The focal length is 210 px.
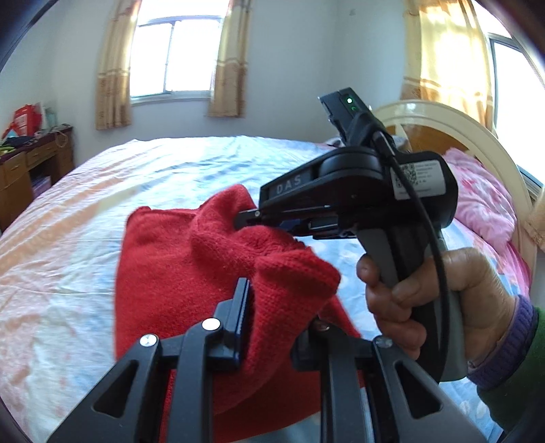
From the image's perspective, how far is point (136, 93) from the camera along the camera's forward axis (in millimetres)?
1481

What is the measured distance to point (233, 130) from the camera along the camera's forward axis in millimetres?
1986

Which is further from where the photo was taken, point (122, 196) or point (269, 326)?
point (122, 196)

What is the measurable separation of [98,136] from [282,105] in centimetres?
202.6

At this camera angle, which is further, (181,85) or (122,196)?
(181,85)

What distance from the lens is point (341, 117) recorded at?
16.1 centimetres

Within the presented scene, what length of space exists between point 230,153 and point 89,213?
657mm

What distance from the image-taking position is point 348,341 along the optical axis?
2.58 inches

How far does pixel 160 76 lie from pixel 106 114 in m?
0.664

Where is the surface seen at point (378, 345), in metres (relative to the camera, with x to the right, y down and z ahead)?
(0.043, 0.042, 0.063)

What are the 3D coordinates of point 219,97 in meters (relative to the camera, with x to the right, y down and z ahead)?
(-0.453, -1.323, 1.688)

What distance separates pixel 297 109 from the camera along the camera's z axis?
2.044 m

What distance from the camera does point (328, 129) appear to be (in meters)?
2.239

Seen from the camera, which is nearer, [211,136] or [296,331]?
[296,331]

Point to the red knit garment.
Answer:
(177,273)

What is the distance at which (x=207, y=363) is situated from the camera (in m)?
0.064

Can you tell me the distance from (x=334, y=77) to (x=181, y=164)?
219.7 cm

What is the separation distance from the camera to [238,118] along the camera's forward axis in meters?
1.928
